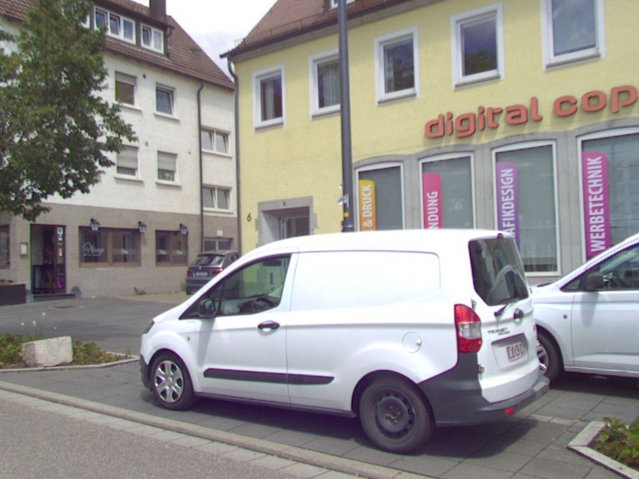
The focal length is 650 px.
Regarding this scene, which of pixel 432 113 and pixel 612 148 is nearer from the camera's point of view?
pixel 612 148

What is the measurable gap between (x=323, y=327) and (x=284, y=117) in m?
13.5

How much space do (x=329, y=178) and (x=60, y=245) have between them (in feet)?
32.6

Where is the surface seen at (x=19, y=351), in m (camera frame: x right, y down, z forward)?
(-4.45, 1.61, 9.32)

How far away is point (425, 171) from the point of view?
1586 centimetres

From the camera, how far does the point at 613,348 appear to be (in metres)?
6.74

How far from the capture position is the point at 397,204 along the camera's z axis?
1624 cm

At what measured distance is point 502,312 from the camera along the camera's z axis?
4878mm

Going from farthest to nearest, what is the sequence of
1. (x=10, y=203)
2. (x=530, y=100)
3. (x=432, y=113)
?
(x=432, y=113)
(x=530, y=100)
(x=10, y=203)

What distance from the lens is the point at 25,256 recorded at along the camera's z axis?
2004 cm

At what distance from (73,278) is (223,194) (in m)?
8.87

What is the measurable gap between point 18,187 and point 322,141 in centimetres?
897

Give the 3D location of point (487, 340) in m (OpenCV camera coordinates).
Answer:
(1.23, 0.72, 4.88)

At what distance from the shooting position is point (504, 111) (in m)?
14.7

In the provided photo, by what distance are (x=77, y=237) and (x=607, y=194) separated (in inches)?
639

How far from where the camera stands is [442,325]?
4.82 m

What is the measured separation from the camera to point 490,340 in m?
4.83

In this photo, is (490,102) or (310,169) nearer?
(490,102)

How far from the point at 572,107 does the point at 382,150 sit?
4.48 metres

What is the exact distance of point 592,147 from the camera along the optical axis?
45.0 feet

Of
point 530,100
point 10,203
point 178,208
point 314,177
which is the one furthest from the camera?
point 178,208

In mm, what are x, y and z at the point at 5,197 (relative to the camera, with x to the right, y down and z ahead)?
(-4940, -646, 9914)

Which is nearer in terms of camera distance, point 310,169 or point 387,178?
point 387,178
